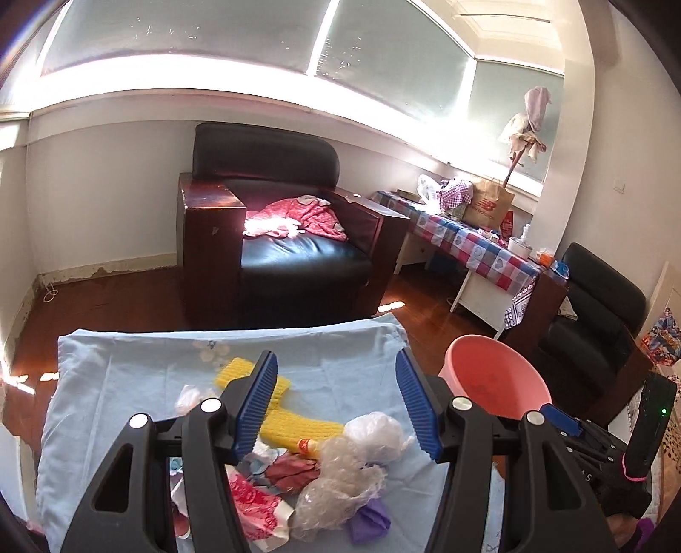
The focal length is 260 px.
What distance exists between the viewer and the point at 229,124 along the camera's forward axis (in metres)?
1.005

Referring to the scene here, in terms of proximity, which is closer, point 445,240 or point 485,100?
point 445,240

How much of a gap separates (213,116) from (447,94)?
6.222 feet

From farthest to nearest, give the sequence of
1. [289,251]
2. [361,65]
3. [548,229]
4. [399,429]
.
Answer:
[548,229] → [361,65] → [289,251] → [399,429]

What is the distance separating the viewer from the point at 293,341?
13.98 inches

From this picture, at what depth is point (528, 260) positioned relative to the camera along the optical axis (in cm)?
128.4

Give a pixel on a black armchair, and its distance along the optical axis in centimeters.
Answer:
(290,238), 103.6 centimeters

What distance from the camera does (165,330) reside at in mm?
896

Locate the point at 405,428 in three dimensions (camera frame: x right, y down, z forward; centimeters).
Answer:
(8.2, 17.1, 28.2)

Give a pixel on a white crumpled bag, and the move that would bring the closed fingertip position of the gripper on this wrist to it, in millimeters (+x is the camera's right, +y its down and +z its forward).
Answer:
(377,431), offset (36, 99, 88)

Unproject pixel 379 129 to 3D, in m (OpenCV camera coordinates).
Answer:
(0.274, -1.076, 1.518)

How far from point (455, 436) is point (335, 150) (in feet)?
5.084

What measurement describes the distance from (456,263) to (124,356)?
2253mm

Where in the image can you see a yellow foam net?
(298, 421)

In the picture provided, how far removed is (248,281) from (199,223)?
249 mm

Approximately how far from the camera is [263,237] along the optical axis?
3.215 feet

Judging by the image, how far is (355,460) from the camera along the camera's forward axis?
0.583 feet

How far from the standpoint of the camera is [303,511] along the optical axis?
13.0 centimetres

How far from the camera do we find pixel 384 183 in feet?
6.132

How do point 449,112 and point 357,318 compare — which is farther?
point 449,112
